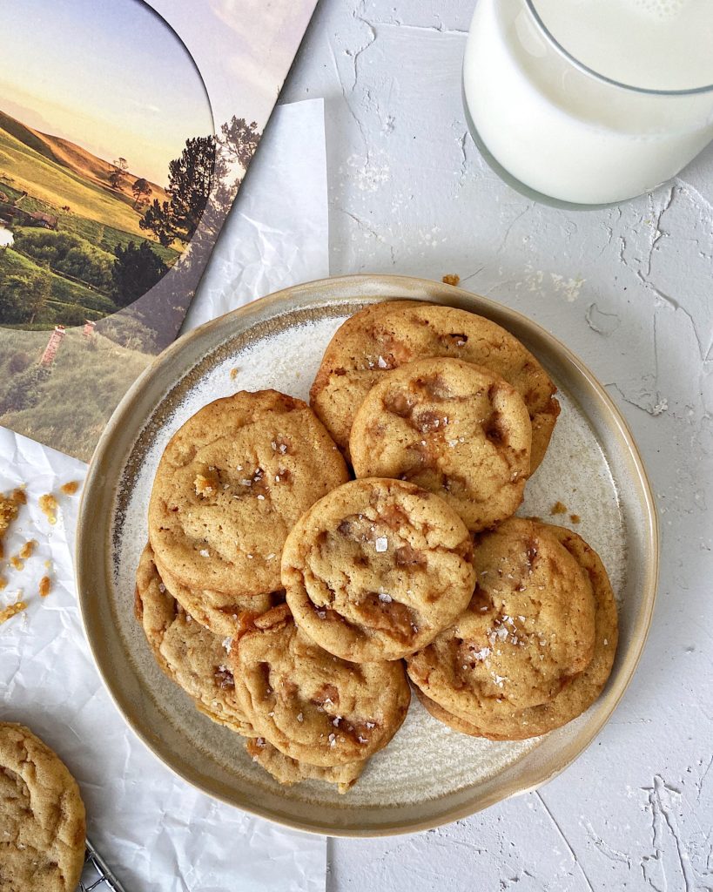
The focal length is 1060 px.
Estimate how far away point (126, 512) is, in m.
0.417
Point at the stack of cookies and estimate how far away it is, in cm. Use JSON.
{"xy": [374, 551], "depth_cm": 36.6}
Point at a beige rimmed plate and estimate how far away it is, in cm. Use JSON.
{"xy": [424, 744], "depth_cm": 41.2}
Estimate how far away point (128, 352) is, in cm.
43.0
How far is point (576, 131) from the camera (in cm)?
35.1
